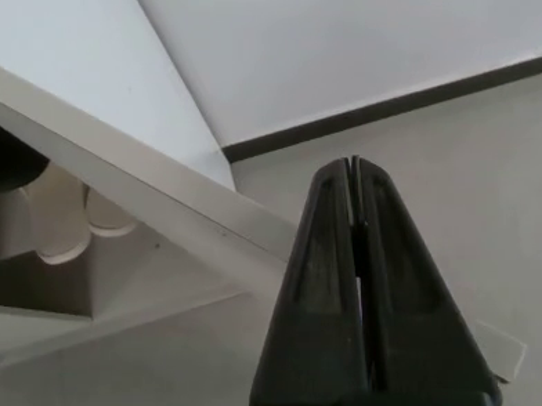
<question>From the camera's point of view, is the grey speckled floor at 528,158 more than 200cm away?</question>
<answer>no</answer>
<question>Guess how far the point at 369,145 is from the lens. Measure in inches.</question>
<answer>41.7in, roughly.</answer>
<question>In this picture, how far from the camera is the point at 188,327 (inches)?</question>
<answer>Close to 38.2in.</answer>
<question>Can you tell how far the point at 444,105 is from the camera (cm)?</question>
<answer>Looks like 104.9cm.</answer>
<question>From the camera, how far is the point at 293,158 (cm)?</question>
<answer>It's roughly 109.1cm from the lens.</answer>
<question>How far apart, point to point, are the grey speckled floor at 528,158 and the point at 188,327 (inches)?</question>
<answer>They're about 33.4in apart.</answer>
